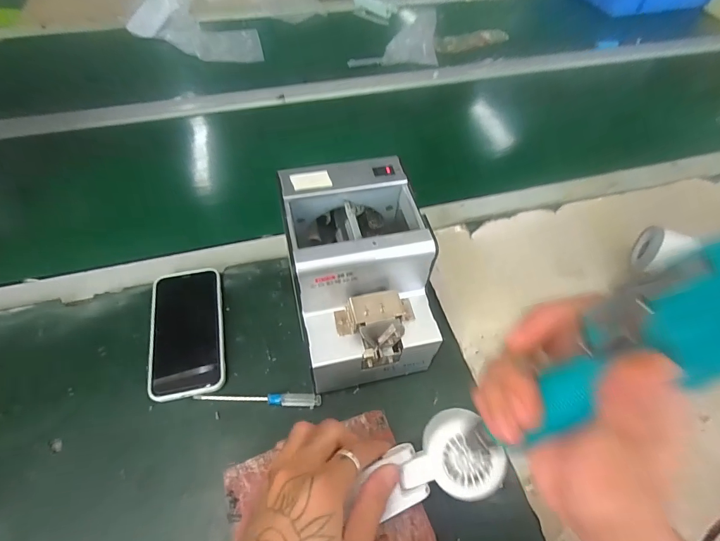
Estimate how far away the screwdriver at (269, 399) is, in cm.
40.0
